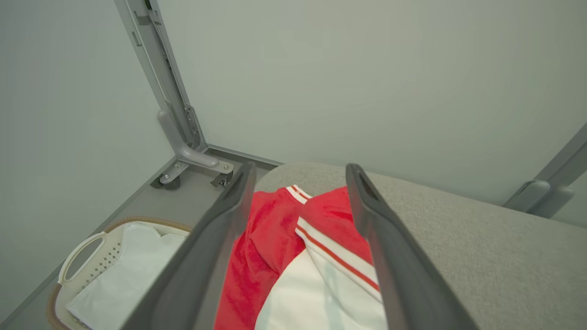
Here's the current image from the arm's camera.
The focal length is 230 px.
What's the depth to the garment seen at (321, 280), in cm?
About 17.9 cm
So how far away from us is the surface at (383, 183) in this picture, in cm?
About 33.4 cm
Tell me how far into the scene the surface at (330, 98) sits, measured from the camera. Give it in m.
About 0.545 m
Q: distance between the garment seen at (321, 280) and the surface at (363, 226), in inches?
About 4.8 in
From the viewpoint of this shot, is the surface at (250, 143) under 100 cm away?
Yep
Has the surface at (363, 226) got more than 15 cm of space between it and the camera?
Nope
